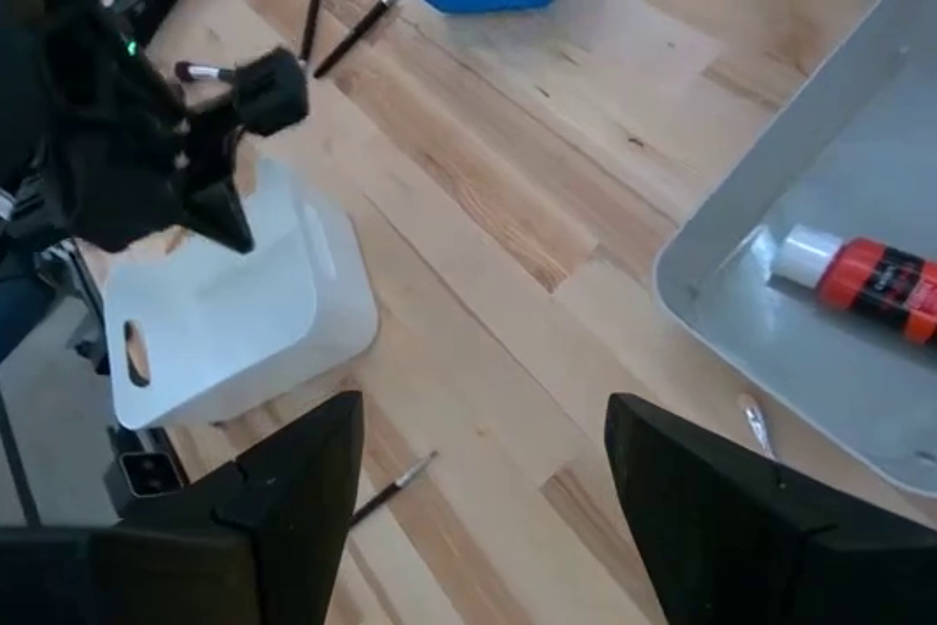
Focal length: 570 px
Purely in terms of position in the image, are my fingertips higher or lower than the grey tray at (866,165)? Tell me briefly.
The fingertips are lower in the image.
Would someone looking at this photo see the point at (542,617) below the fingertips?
Yes.
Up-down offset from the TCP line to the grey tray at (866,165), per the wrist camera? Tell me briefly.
Just 1.1 inches up.
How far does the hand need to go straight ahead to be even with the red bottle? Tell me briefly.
The red bottle is 5.7 inches ahead.
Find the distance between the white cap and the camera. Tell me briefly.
10.6 inches or so.
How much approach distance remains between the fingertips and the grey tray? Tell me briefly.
8.0 inches.
